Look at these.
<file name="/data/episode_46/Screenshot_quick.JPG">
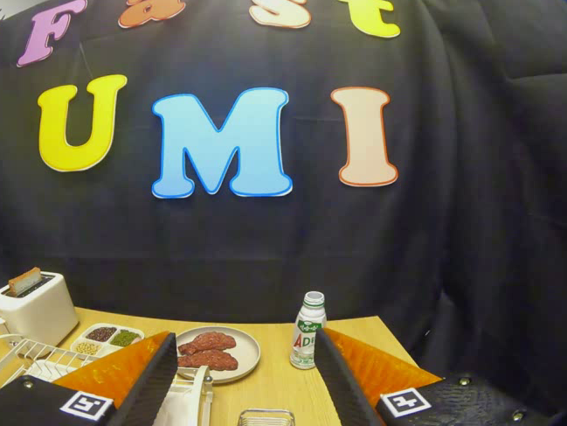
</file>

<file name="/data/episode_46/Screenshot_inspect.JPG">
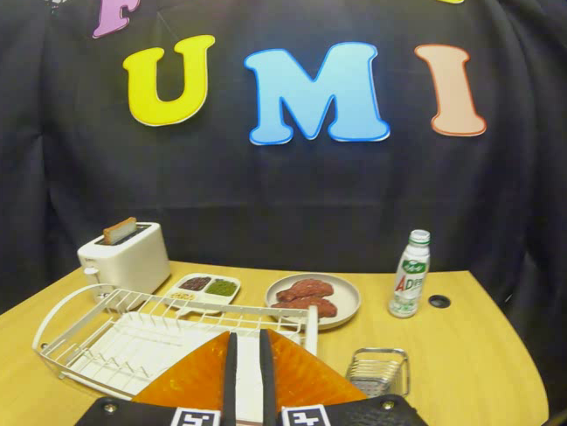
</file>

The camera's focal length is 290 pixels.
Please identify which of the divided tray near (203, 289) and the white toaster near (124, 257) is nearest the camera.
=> the white toaster
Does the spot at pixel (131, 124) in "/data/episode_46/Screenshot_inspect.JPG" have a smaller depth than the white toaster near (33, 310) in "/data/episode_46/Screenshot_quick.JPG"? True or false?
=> false
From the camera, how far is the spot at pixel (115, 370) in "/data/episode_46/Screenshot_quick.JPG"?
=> 8.4 cm
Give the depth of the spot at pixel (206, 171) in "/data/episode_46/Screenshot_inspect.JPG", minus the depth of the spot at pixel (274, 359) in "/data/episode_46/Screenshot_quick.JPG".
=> 21.8 cm
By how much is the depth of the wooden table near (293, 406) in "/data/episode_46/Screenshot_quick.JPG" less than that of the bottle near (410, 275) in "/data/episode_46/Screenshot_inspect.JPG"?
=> 9.1 cm
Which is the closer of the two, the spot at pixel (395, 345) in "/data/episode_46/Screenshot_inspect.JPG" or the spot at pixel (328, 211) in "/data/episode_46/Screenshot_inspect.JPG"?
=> the spot at pixel (395, 345) in "/data/episode_46/Screenshot_inspect.JPG"
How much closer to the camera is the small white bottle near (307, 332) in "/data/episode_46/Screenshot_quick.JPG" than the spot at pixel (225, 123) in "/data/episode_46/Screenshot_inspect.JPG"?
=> 24.0 cm
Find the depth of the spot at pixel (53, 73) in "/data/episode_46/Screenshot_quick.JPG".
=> 56.3 cm
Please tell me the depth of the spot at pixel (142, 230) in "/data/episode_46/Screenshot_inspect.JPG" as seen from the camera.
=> 63.4 cm
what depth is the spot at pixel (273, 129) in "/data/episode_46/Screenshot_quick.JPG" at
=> 66.9 cm
